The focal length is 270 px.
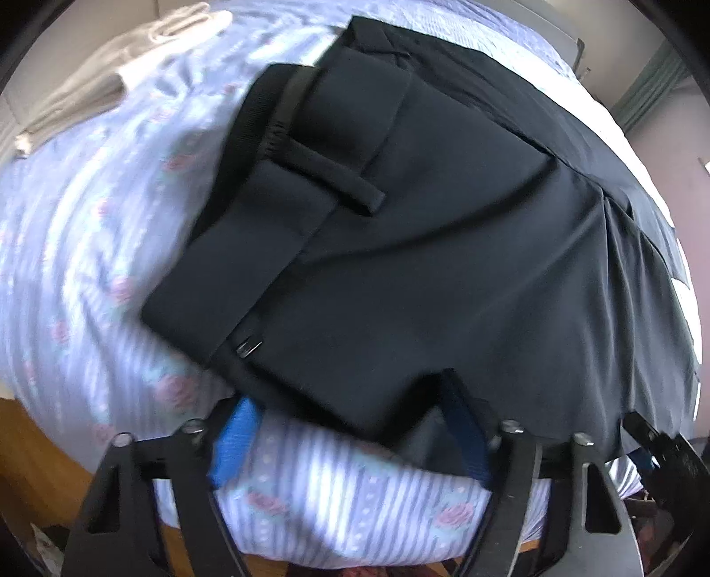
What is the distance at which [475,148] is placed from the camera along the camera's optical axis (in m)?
0.13

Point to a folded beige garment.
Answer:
(120,76)

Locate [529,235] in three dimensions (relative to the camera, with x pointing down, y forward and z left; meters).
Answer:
(-0.037, 0.128, -0.100)

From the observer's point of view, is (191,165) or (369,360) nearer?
(369,360)

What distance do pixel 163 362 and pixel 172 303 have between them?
0.04 m

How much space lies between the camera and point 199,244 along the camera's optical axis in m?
0.10

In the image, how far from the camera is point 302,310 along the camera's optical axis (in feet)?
0.34

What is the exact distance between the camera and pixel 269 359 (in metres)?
0.10

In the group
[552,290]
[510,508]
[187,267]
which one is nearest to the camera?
[510,508]

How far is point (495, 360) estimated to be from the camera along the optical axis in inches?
4.43

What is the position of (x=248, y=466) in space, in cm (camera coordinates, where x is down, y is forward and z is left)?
(7.6, 10.3, 4.8)

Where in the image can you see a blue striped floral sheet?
[80, 231]

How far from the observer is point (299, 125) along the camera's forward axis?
0.10m

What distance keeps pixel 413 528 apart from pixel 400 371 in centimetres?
9.4

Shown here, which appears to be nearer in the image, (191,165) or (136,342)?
(136,342)

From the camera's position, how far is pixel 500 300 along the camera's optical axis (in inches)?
4.63

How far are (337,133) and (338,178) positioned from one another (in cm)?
2.4

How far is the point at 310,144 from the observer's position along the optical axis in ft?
0.36

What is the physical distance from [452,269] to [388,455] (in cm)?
8.9
